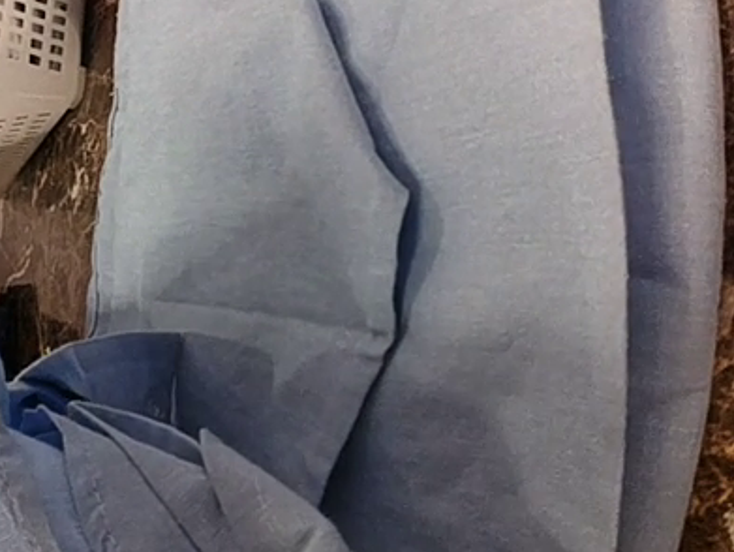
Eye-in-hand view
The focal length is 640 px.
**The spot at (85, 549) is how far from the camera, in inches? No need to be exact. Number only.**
5

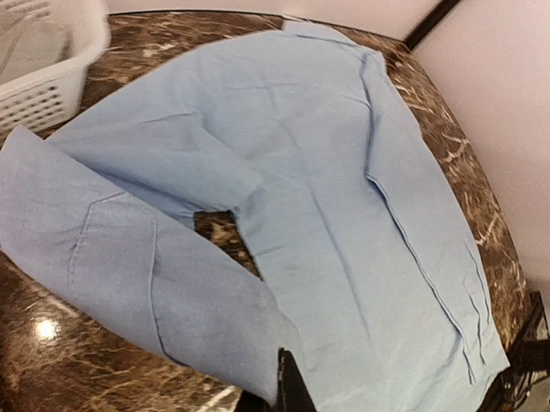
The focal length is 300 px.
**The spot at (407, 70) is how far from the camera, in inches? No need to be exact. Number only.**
22

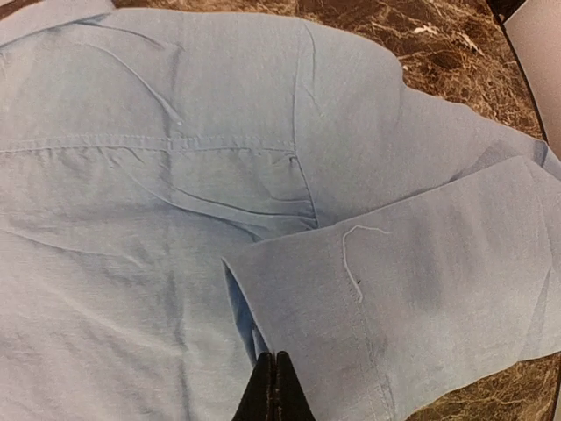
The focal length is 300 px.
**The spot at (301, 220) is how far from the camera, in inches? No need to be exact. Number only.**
6

